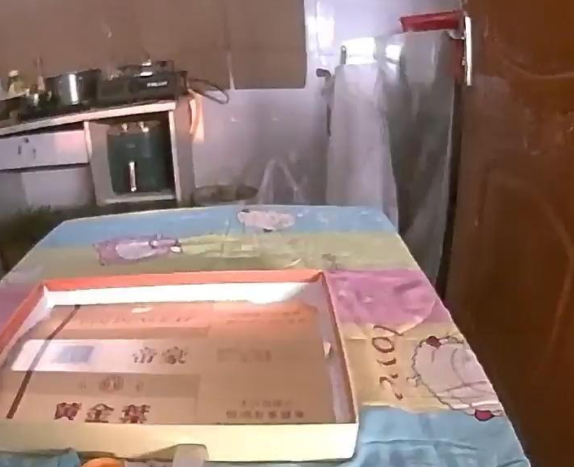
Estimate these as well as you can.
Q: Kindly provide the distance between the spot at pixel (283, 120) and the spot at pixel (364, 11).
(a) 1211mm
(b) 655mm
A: (b)
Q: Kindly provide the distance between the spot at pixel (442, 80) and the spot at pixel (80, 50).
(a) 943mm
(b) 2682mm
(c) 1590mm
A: (c)
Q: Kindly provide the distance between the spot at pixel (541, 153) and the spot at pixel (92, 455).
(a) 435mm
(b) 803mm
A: (b)
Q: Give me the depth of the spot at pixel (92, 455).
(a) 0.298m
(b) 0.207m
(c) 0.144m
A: (a)
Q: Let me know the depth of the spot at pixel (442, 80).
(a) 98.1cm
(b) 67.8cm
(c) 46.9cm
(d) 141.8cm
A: (d)
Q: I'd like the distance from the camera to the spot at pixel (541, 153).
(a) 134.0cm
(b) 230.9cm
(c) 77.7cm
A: (c)
